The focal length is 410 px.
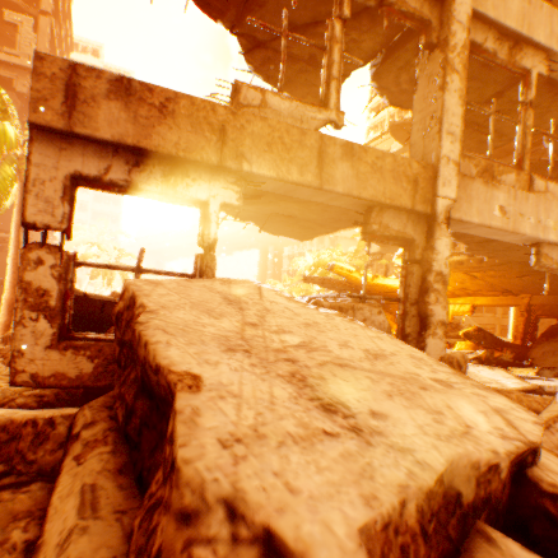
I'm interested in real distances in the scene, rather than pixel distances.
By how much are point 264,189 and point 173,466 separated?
4207mm

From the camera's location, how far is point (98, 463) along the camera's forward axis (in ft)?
7.12

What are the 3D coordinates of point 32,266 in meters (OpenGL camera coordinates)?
(-2.32, 0.10, -3.75)

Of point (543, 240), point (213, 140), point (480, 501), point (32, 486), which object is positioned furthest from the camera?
point (543, 240)

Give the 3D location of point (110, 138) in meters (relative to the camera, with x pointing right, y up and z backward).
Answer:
(-1.65, 1.35, -4.02)

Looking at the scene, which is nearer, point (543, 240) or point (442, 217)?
point (442, 217)

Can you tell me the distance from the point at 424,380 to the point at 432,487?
1.07m

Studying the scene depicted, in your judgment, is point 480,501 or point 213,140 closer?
point 480,501

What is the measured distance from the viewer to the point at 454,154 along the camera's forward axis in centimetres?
588

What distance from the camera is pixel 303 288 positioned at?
190 ft

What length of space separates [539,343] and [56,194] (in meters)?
13.4

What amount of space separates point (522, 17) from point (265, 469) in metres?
8.02

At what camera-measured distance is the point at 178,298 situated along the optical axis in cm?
291

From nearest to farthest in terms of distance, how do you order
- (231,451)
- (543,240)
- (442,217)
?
(231,451), (442,217), (543,240)

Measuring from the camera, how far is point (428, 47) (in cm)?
605

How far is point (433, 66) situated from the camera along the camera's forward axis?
20.0 ft

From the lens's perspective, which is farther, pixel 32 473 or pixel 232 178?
pixel 232 178

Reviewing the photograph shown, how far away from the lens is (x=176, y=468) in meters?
1.22

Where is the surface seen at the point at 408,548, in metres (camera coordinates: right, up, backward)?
(0.41, -0.87, -1.26)

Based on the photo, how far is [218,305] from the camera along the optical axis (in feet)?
9.82

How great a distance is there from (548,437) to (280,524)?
3761mm

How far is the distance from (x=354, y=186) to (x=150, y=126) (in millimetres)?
2487

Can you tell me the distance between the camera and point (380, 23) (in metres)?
6.99
